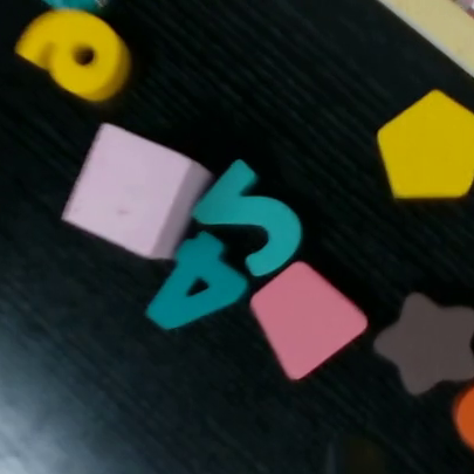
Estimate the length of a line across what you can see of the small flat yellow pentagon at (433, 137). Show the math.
True size: about 3.5 cm
Endpoints: (432, 90), (436, 198)
Size in pixels = sqrt((436 - 432)^2 + (198 - 90)^2) = 108 px
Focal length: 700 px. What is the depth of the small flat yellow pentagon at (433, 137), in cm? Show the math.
Depth = focal length * true size / size in pixels = 700 * 3.5 / 108 = 22.7 cm
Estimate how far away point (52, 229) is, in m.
0.272
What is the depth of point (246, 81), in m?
0.252
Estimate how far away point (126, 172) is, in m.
0.229
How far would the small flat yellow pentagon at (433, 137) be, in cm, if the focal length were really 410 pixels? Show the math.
Depth = focal length * true size / size in pixels = 410 * 3.5 / 108 = 13.3 cm
